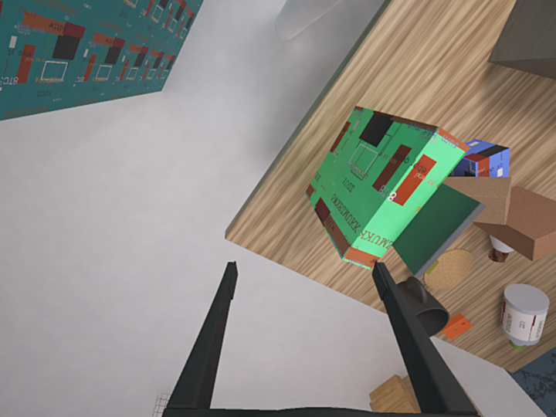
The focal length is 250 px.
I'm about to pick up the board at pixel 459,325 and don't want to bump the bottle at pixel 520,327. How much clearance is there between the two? 65 mm
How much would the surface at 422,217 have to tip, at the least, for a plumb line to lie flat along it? 11°
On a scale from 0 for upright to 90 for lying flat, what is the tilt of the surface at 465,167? 0°
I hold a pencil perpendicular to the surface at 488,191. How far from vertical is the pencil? 90°
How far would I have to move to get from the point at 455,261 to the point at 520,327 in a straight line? 243 mm
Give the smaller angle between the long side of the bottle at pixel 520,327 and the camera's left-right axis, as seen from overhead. 69°
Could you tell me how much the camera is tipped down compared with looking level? 61°
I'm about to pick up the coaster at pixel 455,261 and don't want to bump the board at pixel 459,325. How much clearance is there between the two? 118 mm
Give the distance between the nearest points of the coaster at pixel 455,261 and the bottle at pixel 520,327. 122 mm
